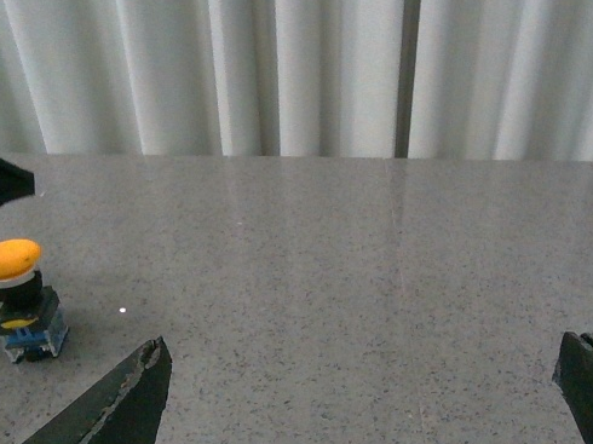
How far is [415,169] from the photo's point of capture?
24.28 inches

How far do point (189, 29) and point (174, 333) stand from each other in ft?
1.506

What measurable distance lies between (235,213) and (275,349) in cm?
21.5

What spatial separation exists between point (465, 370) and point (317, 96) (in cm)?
44.5

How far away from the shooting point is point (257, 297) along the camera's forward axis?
38.4cm

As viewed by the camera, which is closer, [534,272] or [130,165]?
[534,272]

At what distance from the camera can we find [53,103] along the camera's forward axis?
678 mm

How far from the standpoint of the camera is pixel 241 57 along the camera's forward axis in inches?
25.11

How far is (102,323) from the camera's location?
358 mm

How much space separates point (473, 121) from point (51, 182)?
1.825 ft

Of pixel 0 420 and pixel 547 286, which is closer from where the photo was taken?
pixel 0 420

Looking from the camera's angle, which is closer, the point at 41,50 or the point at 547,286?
the point at 547,286

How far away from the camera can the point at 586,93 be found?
2.061 ft

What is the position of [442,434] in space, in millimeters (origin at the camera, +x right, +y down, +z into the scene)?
(82, 120, 264)

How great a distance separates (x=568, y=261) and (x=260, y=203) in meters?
0.310

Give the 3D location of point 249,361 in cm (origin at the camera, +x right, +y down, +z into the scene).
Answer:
(-3.1, 9.4, 32.0)

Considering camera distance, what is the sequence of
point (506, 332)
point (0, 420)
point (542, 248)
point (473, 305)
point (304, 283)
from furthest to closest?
point (542, 248)
point (304, 283)
point (473, 305)
point (506, 332)
point (0, 420)

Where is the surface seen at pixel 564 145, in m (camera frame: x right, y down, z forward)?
(0.375, -0.106, 0.663)

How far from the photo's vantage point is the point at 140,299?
384 mm

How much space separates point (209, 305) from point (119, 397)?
0.302 meters

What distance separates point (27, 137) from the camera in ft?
2.448

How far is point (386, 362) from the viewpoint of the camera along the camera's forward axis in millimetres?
316

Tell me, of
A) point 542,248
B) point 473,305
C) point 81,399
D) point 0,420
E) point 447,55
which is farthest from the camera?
point 447,55
